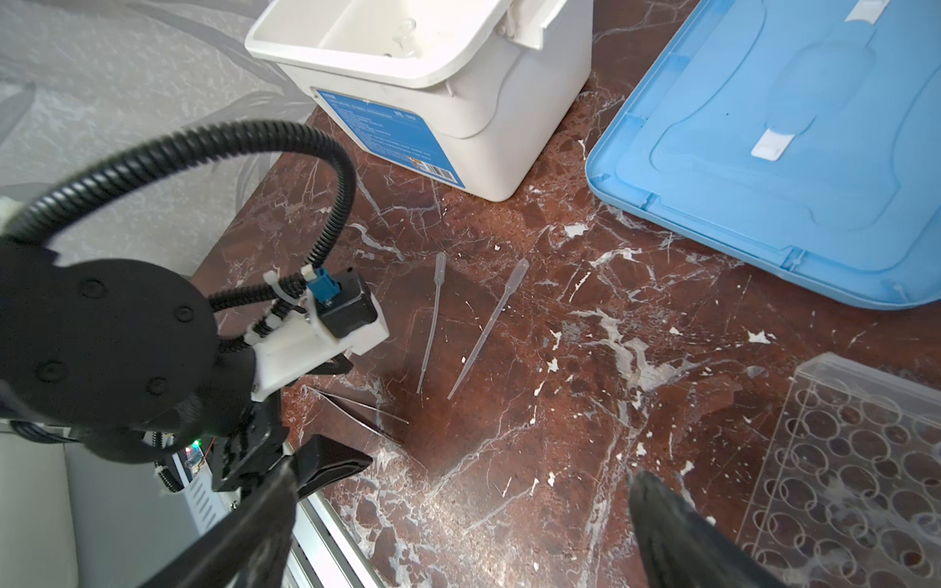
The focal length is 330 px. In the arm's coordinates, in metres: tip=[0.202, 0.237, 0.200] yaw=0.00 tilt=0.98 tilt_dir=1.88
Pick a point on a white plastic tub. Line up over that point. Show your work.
White plastic tub: pixel (449, 84)
Where the gripper would land: (559, 471)
Gap right in the picture ≈ -0.018 m
Gap up in the picture ≈ 0.224 m
Picture right, in the arm's axes = (cos(yaw), sin(yaw)) = (cos(0.00), sin(0.00)) = (1.000, 0.000)
Picture up, in the arm's axes = (-sin(yaw), cos(yaw)) = (0.000, 1.000)
Move = gap right × picture right + gap up × picture up = -0.018 × (1.000, 0.000) + 0.224 × (0.000, 1.000) = (-0.018, 0.224) m
New position = tip + move = (0.202, 0.237) + (-0.018, 0.224) = (0.184, 0.461) m
Distance to move = √((-0.018)² + 0.224²) = 0.225 m
Lined up before the move (within 0.02 m)? 0.225 ≥ 0.02, so no
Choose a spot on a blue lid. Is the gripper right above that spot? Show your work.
Blue lid: pixel (769, 143)
Where the gripper would land: (559, 471)
Gap right in the picture ≈ 0.199 m
Gap up in the picture ≈ 0.225 m
Picture right, in the arm's axes = (cos(yaw), sin(yaw)) = (cos(0.00), sin(0.00)) = (1.000, 0.000)
Picture up, in the arm's axes = (-sin(yaw), cos(yaw)) = (0.000, 1.000)
Move = gap right × picture right + gap up × picture up = 0.199 × (1.000, 0.000) + 0.225 × (0.000, 1.000) = (0.199, 0.225) m
New position = tip + move = (0.202, 0.237) + (0.199, 0.225) = (0.401, 0.462) m
Distance to move = √(0.199² + 0.225²) = 0.300 m
Lined up (within 0.02 m)? 0.300 ≥ 0.02, so no
